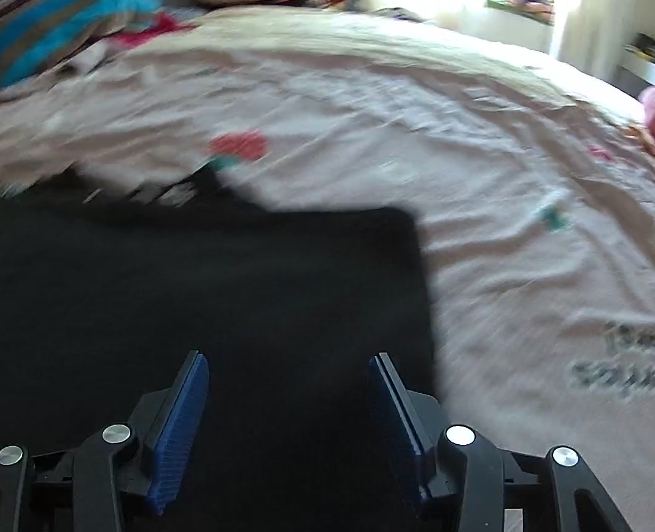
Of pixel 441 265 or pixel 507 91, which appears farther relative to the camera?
pixel 507 91

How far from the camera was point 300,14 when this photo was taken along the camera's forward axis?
119.9cm

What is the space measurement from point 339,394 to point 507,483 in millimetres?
89

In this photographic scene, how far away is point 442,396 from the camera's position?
165mm

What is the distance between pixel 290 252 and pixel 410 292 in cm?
6.9

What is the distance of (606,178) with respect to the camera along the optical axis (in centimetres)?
33.6

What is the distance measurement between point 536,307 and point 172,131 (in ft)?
1.17

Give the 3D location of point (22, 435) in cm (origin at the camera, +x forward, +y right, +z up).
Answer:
(10.5, -12.3, -7.1)

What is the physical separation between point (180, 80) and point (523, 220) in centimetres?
47.0

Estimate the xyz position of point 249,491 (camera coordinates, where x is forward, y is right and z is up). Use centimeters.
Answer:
(11.5, -2.6, -8.1)

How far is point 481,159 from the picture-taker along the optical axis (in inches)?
13.73

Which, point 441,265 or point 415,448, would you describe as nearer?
point 415,448

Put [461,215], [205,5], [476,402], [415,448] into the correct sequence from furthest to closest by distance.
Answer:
1. [205,5]
2. [461,215]
3. [476,402]
4. [415,448]

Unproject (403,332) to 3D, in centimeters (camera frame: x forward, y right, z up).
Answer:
(17.3, 3.6, -3.1)

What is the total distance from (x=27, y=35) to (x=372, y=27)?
1001 millimetres

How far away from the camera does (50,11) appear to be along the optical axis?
1.700 ft

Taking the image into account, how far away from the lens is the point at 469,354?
0.18m

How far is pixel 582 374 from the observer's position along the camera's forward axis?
0.571ft

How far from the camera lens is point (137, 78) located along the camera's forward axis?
46.6 centimetres

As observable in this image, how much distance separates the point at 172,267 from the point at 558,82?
44.84 inches

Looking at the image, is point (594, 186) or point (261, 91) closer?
point (594, 186)

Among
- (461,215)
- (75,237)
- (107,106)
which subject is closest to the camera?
(75,237)

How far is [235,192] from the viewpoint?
9.69 inches
